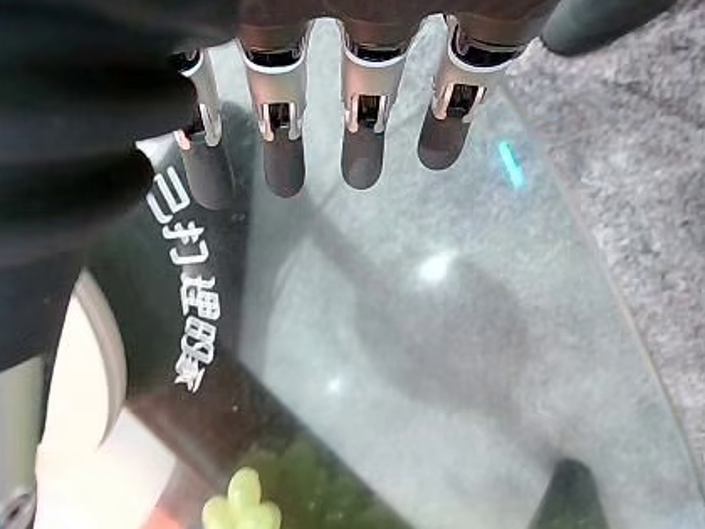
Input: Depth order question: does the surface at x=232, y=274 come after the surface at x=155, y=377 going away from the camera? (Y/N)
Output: N
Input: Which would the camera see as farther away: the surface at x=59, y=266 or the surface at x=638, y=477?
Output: surface at x=638, y=477
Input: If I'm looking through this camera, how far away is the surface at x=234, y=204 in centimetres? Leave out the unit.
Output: 26.9
